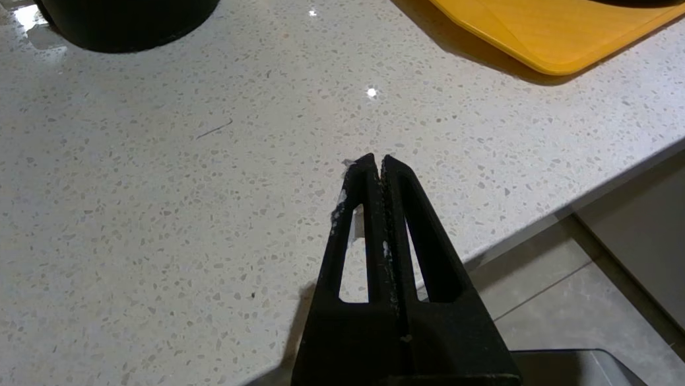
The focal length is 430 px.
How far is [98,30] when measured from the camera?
305 mm

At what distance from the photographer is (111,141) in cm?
27.9

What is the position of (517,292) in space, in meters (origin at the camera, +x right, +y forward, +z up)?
(0.441, 1.096, -0.252)

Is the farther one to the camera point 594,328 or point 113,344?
point 594,328

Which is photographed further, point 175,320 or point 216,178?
point 216,178

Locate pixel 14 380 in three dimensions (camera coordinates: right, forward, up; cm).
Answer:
(-15.8, 20.6, -9.0)

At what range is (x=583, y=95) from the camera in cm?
29.8

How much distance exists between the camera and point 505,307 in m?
1.076

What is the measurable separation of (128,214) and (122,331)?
0.069 meters

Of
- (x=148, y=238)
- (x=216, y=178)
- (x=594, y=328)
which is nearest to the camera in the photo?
(x=148, y=238)

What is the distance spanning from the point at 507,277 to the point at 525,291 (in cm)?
5.3

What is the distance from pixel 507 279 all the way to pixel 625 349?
29.9 cm

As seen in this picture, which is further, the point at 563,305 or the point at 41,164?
the point at 563,305

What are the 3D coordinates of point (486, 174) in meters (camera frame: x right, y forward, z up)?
(0.088, 0.265, 0.011)

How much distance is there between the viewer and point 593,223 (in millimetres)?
1059

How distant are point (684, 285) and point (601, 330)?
8.61 inches

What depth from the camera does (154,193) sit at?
259 mm

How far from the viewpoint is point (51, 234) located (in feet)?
0.805

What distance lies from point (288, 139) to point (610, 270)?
1134 mm

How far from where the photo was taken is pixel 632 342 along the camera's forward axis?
3.376 ft

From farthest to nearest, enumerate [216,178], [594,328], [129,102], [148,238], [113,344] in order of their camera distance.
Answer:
[594,328]
[129,102]
[216,178]
[148,238]
[113,344]

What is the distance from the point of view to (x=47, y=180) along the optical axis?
0.868 ft
